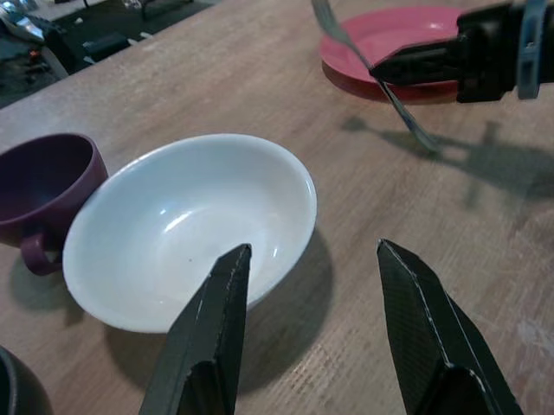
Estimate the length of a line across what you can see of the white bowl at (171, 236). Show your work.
True size ≈ 15.4 cm
Edges: (63, 269), (315, 193)
Size in the image = √((315 − 63)² + (269 − 193)²) = 263 px
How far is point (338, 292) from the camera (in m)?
0.221
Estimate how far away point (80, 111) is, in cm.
44.0
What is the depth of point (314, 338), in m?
0.203
